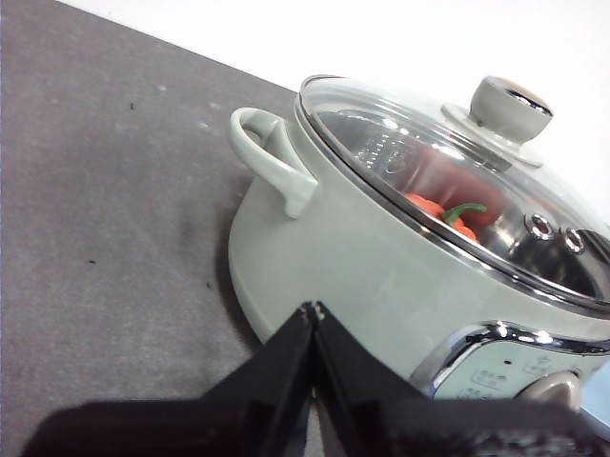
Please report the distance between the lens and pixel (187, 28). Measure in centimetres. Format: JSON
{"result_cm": 66.9}
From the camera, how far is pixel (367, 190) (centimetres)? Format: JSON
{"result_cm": 19.5}
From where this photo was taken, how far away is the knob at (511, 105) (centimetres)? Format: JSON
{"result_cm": 24.4}
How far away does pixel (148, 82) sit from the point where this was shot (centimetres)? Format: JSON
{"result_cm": 51.6}
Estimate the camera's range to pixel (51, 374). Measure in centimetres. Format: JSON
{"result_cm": 20.5}
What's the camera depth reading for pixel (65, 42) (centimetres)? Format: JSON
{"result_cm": 50.5}
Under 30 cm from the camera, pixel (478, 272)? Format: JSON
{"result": true}
